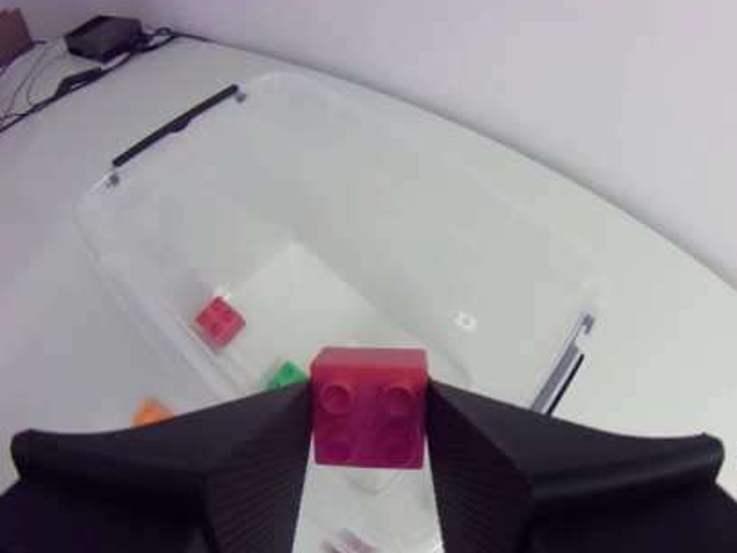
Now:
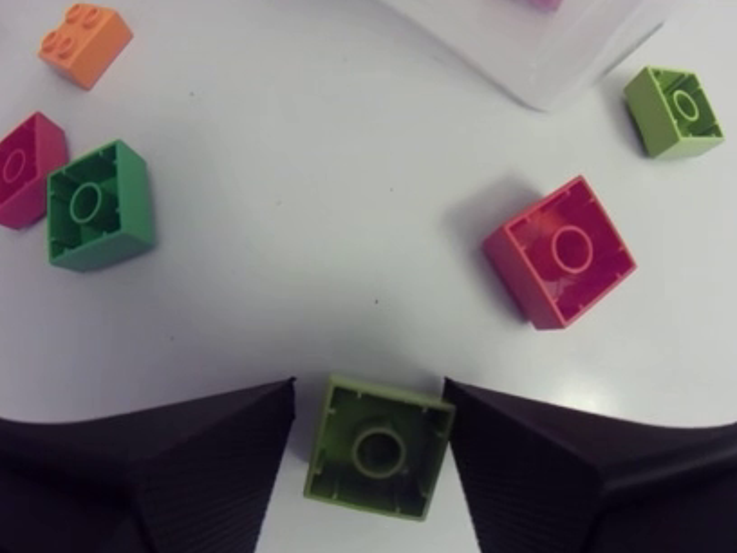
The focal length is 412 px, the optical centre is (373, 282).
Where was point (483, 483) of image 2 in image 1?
on the gripper
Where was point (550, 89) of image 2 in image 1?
[380, 483]
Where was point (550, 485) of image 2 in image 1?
on the gripper
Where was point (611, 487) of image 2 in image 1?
on the gripper
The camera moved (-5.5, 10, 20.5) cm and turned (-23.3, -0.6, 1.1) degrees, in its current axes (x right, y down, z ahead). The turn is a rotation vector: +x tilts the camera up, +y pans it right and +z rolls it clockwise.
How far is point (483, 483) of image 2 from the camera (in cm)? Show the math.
In image 1: it moves with the camera, so can't triangulate
Depth ≈ 8.8 cm
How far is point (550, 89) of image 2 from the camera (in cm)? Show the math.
In image 1: (380, 483)
Lens distortion: too large to triangulate
Depth ≈ 13.1 cm
